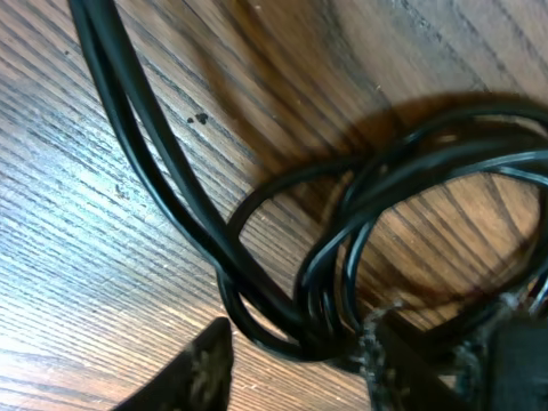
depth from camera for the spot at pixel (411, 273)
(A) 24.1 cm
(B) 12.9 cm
(B) 12.9 cm
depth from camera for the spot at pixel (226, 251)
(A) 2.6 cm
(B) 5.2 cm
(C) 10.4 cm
(C) 10.4 cm
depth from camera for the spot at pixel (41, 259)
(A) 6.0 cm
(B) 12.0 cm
(B) 12.0 cm
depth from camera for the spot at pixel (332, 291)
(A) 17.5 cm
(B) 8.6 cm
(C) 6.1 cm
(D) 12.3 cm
(D) 12.3 cm
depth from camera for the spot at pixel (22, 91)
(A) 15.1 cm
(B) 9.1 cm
(B) 9.1 cm
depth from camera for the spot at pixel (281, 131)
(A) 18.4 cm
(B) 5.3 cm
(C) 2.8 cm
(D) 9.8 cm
(D) 9.8 cm
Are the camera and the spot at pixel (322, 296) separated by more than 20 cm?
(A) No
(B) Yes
(A) No
